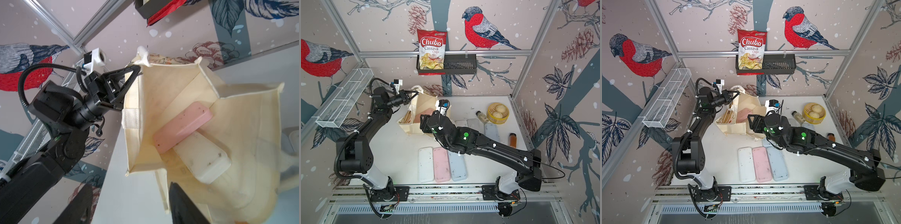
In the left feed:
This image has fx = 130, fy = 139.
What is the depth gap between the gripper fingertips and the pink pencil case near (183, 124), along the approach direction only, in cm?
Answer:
22.2 cm
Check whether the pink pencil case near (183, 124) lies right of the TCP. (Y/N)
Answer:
Y
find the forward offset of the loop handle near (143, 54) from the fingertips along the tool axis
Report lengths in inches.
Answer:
8.0 in
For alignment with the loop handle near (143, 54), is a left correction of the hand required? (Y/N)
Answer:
N
